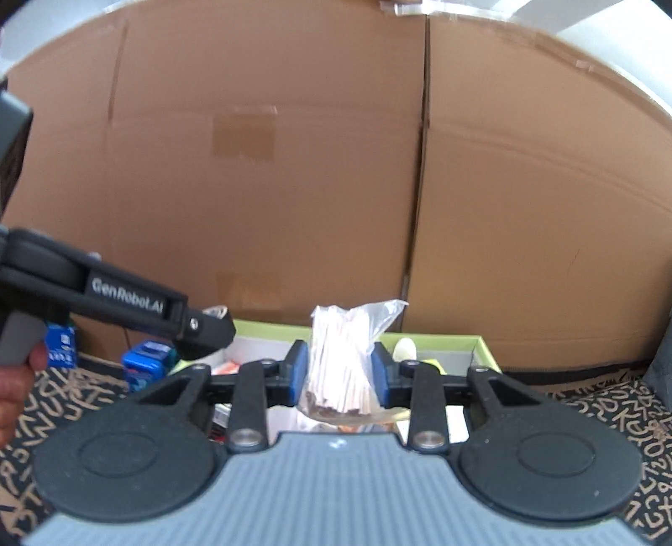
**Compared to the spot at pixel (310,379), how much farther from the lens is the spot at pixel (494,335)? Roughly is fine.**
The additional distance from the camera to the spot at pixel (494,335), beyond the spot at pixel (310,379), is 20 cm.

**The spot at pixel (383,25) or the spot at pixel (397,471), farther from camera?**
Of the spot at pixel (383,25) and the spot at pixel (397,471), the one farther from the camera is the spot at pixel (383,25).

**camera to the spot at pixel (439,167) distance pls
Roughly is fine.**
The z-distance from the camera to the spot at pixel (439,167) is 26 cm.

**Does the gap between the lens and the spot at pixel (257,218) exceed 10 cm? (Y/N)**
Y.

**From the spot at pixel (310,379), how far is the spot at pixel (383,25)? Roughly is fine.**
The spot at pixel (310,379) and the spot at pixel (383,25) sit about 30 cm from each other.

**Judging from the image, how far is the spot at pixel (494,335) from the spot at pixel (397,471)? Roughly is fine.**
The direct distance between the spot at pixel (494,335) and the spot at pixel (397,471) works out to 32 cm.

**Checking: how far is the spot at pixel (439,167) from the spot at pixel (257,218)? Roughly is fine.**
distance from the spot at pixel (439,167) to the spot at pixel (257,218) is roughly 18 cm

